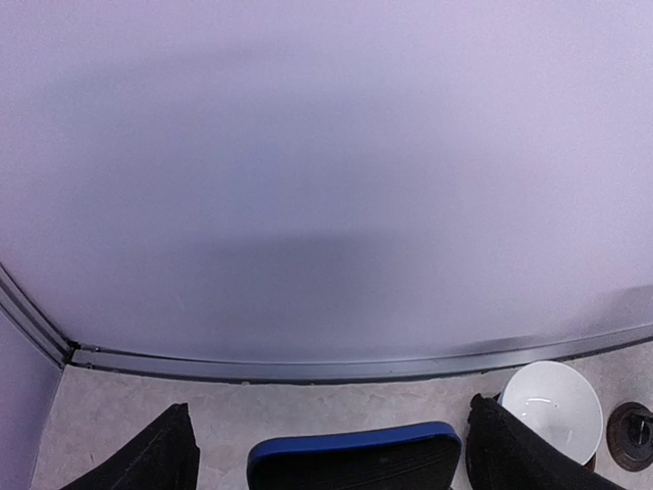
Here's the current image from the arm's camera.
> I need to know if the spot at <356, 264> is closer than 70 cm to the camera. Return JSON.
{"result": true}
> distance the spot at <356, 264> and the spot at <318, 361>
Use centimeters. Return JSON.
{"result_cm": 17.0}
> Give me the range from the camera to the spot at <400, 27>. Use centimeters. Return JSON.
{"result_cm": 16.8}
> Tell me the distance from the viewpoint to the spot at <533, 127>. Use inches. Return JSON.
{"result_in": 8.0}
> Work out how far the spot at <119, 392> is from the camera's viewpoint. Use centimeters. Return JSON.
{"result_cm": 36.6}
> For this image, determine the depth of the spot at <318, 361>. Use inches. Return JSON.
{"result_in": 16.1}
